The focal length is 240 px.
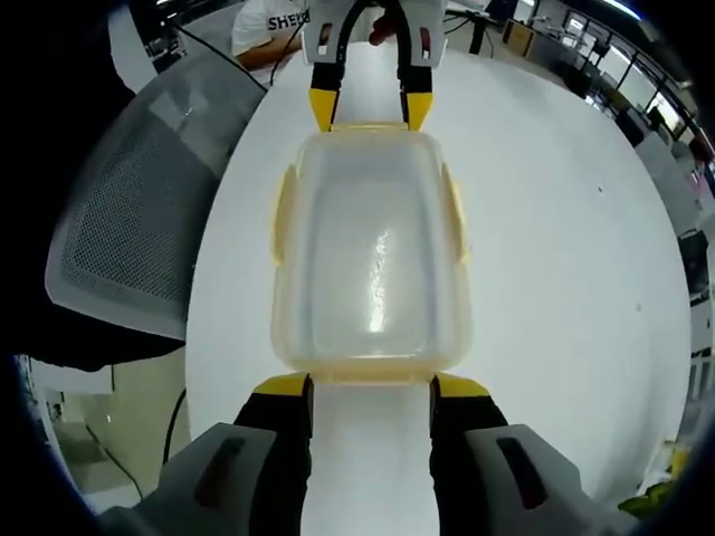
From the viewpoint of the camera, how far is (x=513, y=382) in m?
0.166

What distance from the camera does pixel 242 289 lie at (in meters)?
0.201

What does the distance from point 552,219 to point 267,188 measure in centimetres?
33.7

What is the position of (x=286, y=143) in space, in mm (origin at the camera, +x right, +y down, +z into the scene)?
(-103, -165, 261)

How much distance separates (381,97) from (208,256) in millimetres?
322

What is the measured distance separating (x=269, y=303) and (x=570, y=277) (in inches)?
12.43

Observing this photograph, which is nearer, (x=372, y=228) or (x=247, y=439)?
(x=247, y=439)

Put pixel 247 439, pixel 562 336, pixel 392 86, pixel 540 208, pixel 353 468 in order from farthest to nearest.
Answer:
pixel 392 86, pixel 540 208, pixel 562 336, pixel 353 468, pixel 247 439

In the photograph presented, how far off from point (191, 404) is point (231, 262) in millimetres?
158

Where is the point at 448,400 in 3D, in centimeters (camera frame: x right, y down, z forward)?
(3.2, 5.1, 8.0)

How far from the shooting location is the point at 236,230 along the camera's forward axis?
0.729 feet

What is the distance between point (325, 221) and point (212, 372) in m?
0.178

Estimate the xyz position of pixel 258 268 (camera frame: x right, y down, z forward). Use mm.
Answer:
(-102, -3, 207)

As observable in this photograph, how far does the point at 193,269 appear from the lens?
23.5cm

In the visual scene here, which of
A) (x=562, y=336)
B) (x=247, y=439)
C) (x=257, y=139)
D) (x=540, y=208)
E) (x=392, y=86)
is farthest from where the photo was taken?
(x=392, y=86)

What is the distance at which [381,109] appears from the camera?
27.6cm

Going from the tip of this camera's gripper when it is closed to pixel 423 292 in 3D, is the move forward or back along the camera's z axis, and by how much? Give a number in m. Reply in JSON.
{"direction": "forward", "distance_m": 0.046}

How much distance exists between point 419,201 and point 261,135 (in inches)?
9.67

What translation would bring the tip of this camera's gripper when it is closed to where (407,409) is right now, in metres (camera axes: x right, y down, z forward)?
(0.021, 0.055, 0.038)

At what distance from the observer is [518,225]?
21.5 cm

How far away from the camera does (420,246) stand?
0.185m

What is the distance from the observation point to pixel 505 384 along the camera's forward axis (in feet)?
0.547

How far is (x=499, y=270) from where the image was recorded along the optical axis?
0.200 m

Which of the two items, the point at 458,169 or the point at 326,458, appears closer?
the point at 326,458

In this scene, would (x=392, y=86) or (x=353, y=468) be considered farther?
(x=392, y=86)

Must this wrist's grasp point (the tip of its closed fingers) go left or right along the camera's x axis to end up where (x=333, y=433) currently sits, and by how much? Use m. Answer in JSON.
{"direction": "left", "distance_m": 0.039}

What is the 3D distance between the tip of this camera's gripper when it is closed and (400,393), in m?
0.061
